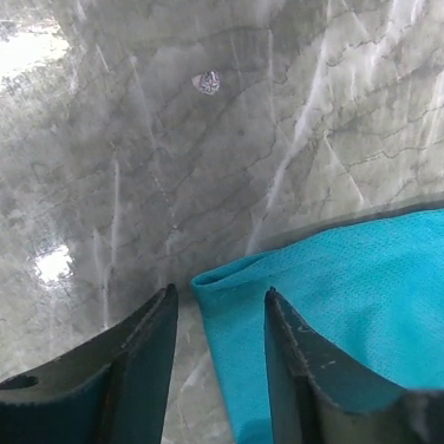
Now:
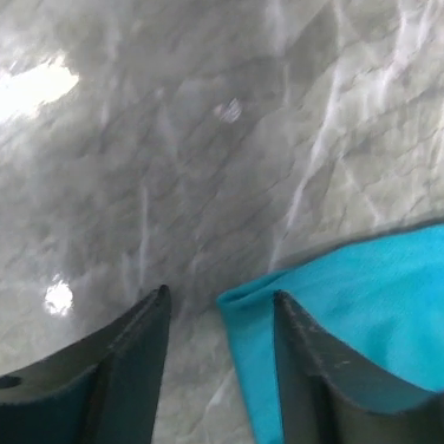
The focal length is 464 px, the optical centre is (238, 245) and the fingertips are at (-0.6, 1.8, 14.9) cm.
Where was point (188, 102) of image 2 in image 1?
[164, 71]
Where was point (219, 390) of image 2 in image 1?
[193, 372]
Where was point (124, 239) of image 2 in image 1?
[95, 215]
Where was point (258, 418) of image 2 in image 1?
[232, 402]
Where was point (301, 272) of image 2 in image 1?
[281, 255]
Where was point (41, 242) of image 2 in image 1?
[7, 216]
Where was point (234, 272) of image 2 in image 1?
[210, 253]
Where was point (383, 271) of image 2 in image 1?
[365, 256]
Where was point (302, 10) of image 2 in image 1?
out of view
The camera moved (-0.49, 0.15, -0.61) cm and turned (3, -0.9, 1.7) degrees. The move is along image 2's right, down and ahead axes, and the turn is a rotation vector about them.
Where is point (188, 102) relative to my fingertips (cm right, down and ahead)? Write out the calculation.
Same point in image 1: (164, 71)
Lens distortion: small
Without the rotation = (164, 71) rotated by (-3, 0.9, -1.7) degrees = (168, 101)
Disparity in x = 168 - 188 = -20 px
Pixels from centre = 168 - 238 = -70 px
Depth = (focal length * move right - pixels from centre * move ahead) / disparity = (464 * (-0.49) - (-70) * (-0.61)) / (-20) = (-227.36 - 42.7) / (-20) = -270.06 / (-20) = 13.5 cm
Right of the camera = (x - centre x) * depth / focal length = (188 - 238) * 13.5 / 464 = -1.5 cm
Down from the camera = (y - centre y) * depth / focal length = (102 - 245) * 13.5 / 464 = -4.2 cm
From the fingertips = (right, down, depth) - fingertips = (-1.5, -4.2, 13.5) - (-0.6, 1.8, 14.9) = (-0.9, -6.0, -1.4) cm
Between the fingers? no
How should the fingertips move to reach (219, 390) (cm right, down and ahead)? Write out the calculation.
Same point in image 1: (193, 372)
Lens distortion: small
Without the rotation = (193, 372) rotated by (-3, 0.9, -1.7) degrees = (204, 400)
Disparity in x = 204 - 219 = -15 px
Pixels from centre = 204 - 238 = -34 px
Depth = (focal length * move right - pixels from centre * move ahead) / disparity = (464 * (-0.49) - (-34) * (-0.61)) / (-15) = (-227.36 - 20.74) / (-15) = -248.1 / (-15) = 16.5 cm
Right of the camera = (x - centre x) * depth / focal length = (219 - 238) * 16.5 / 464 = -0.7 cm
Down from the camera = (y - centre y) * depth / focal length = (390 - 245) * 16.5 / 464 = 5.2 cm
From the fingertips = (right, down, depth) - fingertips = (-0.7, 5.2, 16.5) - (-0.6, 1.8, 14.9) = (-0.1, 3.4, 1.6) cm
Between the fingers? no
